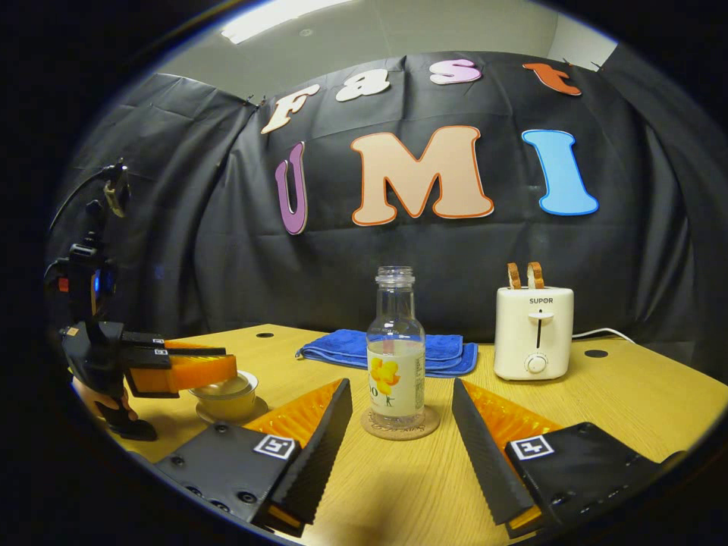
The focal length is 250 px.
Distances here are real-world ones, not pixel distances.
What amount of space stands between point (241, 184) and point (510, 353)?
1.28m

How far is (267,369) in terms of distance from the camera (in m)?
0.44

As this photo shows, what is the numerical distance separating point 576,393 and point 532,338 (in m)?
0.13

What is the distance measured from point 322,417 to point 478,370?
1.283ft

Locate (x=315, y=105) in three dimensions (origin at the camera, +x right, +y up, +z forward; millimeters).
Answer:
(-268, 837, 821)

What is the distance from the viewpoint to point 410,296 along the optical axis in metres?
0.23

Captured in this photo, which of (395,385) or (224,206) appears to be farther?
(224,206)

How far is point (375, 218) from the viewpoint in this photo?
658 millimetres

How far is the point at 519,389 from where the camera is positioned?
0.902ft

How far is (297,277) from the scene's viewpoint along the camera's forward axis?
835 mm

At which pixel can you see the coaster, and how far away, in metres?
(400, 425), 0.217 metres

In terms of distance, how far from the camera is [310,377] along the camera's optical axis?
40.9 cm

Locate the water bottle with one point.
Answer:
(396, 349)

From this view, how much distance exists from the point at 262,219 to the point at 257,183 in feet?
0.71

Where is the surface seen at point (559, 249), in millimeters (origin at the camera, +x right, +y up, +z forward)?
(461, 69, 440)

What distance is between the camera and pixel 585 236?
40.0 centimetres

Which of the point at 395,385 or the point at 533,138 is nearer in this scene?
the point at 395,385

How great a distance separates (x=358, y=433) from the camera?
0.732ft

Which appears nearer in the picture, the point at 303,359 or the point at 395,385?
the point at 395,385
